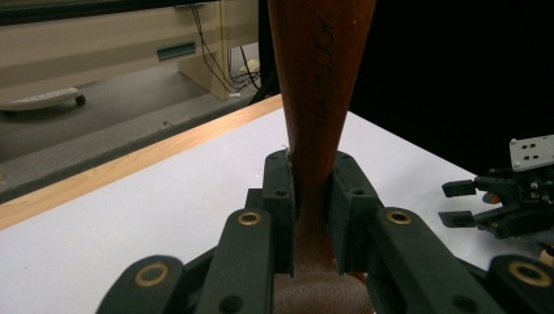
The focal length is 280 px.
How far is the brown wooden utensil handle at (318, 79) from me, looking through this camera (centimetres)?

The brown wooden utensil handle at (318, 79) lies at roughly 6.6 cm from the camera.

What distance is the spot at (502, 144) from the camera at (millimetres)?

Relative to the camera, the spot at (502, 144) sits at a depth of 1126 mm.

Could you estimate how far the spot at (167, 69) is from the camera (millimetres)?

The z-distance from the camera to the spot at (167, 69) is 2114 mm.

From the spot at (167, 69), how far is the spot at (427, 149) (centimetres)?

The vector from the spot at (167, 69) to the spot at (427, 149) has a length of 182.5 cm.

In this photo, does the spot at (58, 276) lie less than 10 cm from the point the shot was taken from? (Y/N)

N

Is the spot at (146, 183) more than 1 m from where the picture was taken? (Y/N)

N

